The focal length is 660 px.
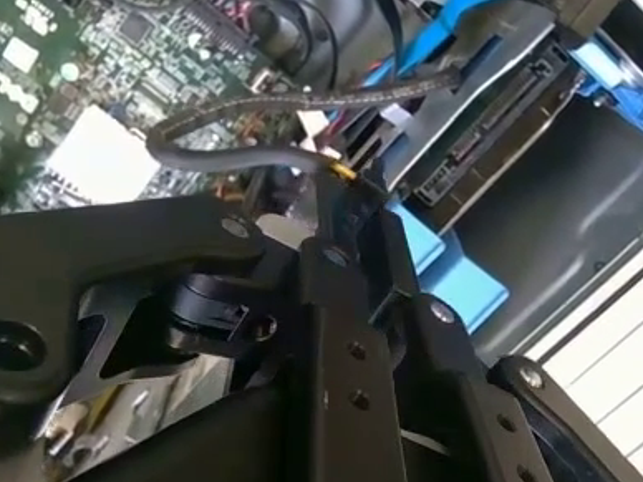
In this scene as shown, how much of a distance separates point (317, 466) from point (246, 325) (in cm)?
4.2

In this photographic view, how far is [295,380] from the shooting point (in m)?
0.09

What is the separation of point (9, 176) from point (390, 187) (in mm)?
229

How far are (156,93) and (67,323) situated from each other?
272mm

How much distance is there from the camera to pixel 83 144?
0.34 m

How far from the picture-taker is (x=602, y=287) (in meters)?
0.21

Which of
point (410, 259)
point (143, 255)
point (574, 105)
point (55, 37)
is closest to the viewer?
point (143, 255)

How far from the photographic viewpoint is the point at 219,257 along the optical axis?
0.341ft

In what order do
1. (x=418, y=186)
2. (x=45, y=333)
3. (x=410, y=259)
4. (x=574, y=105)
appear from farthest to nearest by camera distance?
(x=574, y=105) → (x=418, y=186) → (x=410, y=259) → (x=45, y=333)

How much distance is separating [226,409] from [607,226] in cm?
18.4

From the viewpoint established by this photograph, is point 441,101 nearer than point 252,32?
Yes

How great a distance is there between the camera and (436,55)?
234 mm

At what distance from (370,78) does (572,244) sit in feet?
0.33

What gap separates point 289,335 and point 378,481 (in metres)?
0.03

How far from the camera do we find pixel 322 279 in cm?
11.0

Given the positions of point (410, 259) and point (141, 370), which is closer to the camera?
point (141, 370)

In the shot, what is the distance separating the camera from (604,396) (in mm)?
417

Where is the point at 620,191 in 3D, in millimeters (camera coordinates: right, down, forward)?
(107, -18, 234)

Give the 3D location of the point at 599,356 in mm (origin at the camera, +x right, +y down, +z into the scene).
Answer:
(173, 72, 405)

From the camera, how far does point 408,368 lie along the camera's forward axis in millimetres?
115

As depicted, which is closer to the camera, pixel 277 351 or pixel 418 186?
pixel 277 351

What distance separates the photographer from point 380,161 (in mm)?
248

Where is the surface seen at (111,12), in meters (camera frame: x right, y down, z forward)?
(-0.100, -0.110, 0.315)
